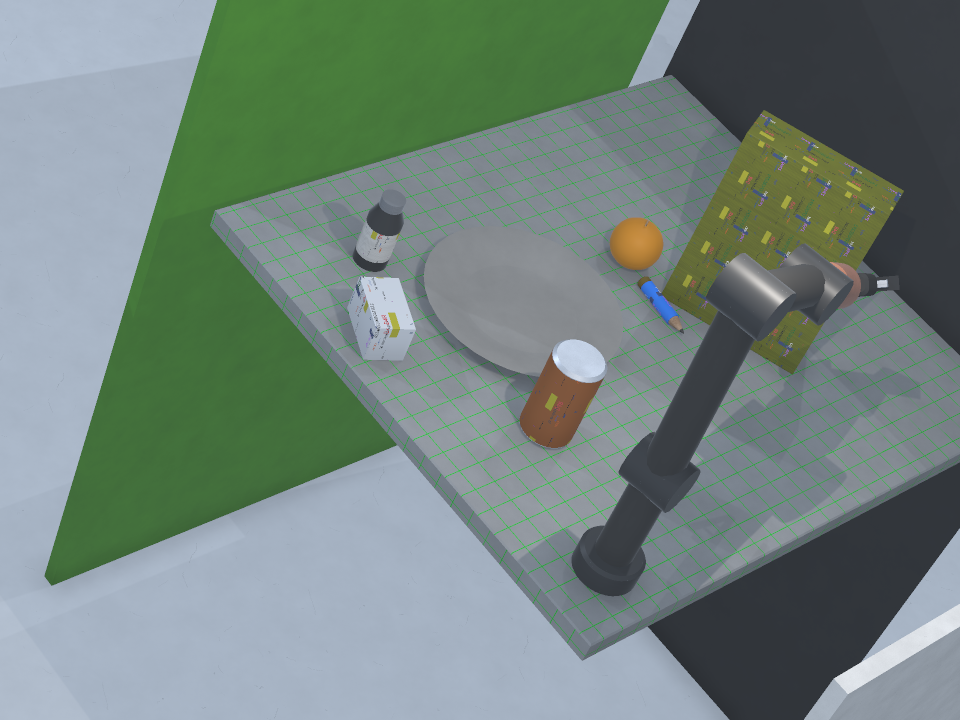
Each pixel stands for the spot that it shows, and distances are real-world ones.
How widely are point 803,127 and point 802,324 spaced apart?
1.275ft

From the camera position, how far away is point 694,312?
2.793m

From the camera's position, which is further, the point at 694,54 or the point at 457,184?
the point at 694,54

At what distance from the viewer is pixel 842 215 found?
2621mm

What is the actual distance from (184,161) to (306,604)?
0.922m

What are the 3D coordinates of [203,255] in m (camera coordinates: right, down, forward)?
(-0.356, -0.134, 2.837)

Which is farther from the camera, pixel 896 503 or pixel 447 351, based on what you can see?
pixel 896 503

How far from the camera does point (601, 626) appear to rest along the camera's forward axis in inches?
93.83

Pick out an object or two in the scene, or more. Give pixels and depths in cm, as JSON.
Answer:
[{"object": "box", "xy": [381, 318], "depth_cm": 252.6}, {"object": "marker", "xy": [660, 303], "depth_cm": 276.9}]

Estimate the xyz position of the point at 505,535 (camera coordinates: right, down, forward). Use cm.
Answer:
(2.8, 19.3, 243.0)

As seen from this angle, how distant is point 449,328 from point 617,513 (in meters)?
0.363

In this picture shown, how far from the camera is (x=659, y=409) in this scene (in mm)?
2655

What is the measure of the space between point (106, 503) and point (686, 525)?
98.2cm

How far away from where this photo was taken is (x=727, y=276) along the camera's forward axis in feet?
6.883

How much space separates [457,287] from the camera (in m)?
2.680

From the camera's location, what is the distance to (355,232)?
2699 mm

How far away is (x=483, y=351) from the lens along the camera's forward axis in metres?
2.600

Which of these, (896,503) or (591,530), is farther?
(896,503)
